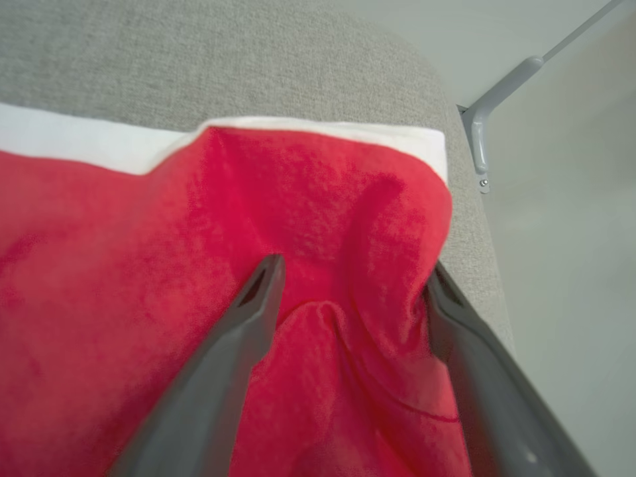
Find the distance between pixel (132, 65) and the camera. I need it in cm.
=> 14.4 cm
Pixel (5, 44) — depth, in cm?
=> 12.5 cm
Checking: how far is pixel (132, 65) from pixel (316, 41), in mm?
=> 114 mm
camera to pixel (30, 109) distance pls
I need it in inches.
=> 4.8 in
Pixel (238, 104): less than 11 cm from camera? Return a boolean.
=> false
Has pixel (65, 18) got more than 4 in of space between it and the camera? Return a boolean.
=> true
